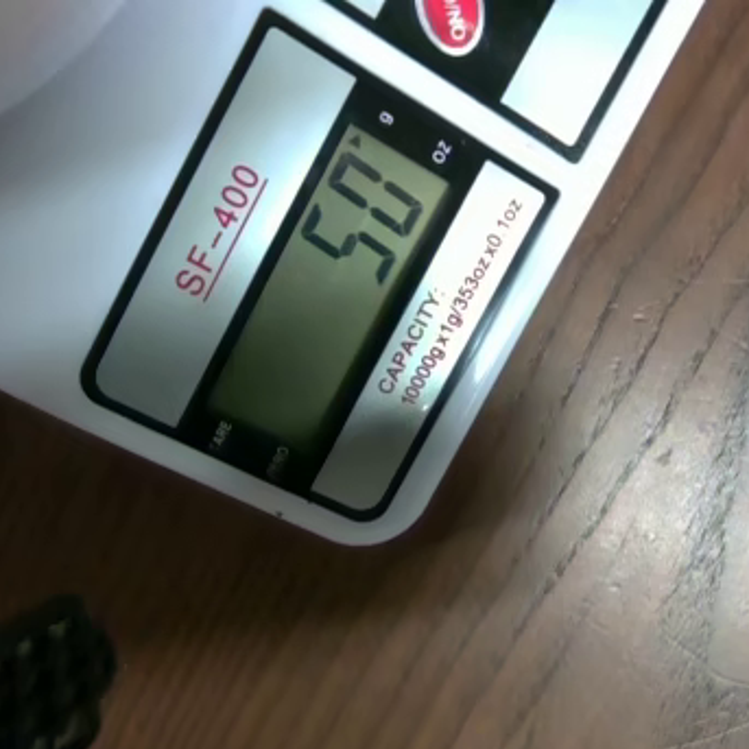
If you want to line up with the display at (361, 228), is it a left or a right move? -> left
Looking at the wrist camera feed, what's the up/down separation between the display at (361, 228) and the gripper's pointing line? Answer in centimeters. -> 4.4 centimetres up
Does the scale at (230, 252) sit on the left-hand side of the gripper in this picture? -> yes
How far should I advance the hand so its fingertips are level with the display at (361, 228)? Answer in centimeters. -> ~5.0 centimetres
